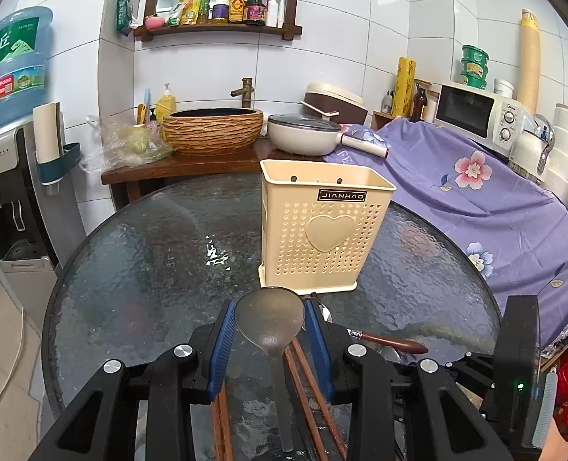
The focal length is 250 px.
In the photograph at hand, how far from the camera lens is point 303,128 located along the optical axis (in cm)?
76.6

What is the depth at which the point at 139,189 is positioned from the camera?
2.330 feet

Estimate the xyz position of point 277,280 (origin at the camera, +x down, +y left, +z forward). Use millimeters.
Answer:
(60, 7, 291)

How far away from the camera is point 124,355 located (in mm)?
196

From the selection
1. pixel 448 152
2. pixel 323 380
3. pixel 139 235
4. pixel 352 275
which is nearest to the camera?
pixel 323 380

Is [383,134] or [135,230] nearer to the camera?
[135,230]

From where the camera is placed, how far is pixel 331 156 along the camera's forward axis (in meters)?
0.873

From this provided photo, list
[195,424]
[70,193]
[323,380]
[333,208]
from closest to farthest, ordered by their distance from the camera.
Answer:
[323,380] → [195,424] → [333,208] → [70,193]

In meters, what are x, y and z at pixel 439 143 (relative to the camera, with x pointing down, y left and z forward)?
(-0.377, -0.663, 0.839)

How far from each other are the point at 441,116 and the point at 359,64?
519 mm

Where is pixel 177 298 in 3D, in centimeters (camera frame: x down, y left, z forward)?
(8.5, 13.3, 27.9)

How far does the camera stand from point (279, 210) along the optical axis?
0.761ft

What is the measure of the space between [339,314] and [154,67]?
47.63 inches

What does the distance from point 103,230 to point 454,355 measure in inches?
24.18

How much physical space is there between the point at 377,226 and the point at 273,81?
1.060m

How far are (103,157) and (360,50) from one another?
4.316ft

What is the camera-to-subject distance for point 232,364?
8.49 inches

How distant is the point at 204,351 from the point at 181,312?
0.215m

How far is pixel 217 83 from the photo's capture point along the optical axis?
963 mm

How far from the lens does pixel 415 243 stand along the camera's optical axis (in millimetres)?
449

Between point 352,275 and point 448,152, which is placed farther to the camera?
point 448,152

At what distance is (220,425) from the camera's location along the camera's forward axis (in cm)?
15.7

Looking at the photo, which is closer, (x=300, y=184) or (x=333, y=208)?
(x=300, y=184)
